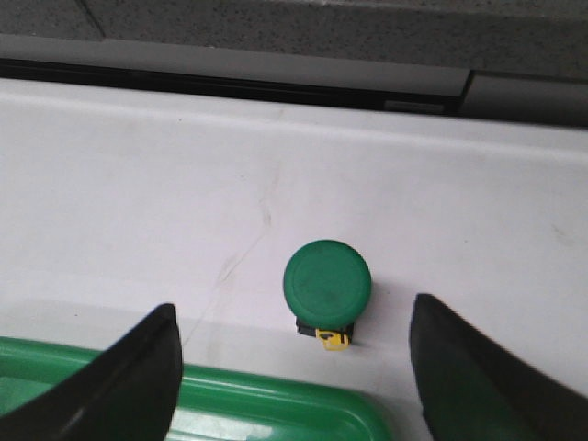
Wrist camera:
How far does the camera sit from the green button at (327, 279)?
1: 45 centimetres
2: 71 centimetres
3: 18 centimetres
4: 29 centimetres
-> 3
How far does the camera sit from the green tray at (223, 404)?
1: 23 centimetres
2: 10 centimetres
-> 1
Give the horizontal offset in the image from the fingertips to the green tray at (223, 404).
1: left by 4 centimetres
2: right by 4 centimetres
-> 1
With a tolerance of 1 centimetre, is the gripper pointed at the green button at (327, 279)?
1: Yes
2: No
-> 2
Tell me whether the hand should shift up or down, as the wrist camera sees it, to point at the green tray at (223, 404).
1: down
2: up
-> 1
